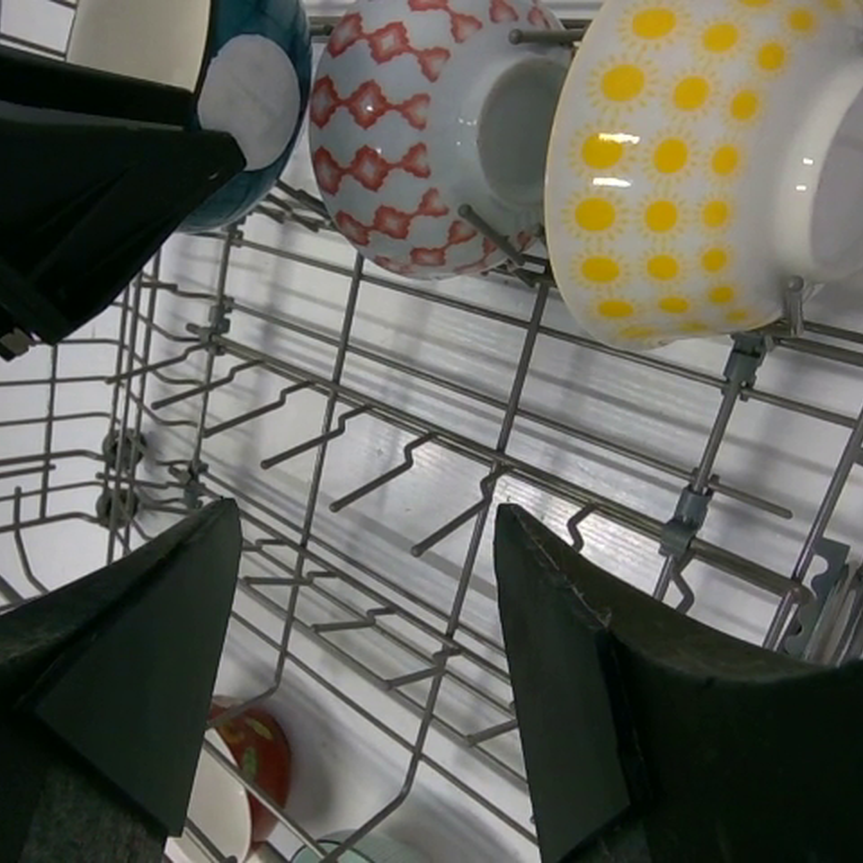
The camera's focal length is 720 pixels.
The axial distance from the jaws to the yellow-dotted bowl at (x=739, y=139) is 8 cm.
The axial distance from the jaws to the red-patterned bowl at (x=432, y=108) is 15 cm.
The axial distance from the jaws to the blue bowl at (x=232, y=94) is 14 cm.
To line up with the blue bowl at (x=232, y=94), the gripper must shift left.
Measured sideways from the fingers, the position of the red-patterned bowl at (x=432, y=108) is 2 cm to the right.
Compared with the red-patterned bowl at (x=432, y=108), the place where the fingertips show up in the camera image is lower.
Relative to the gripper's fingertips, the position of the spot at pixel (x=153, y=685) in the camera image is lower.
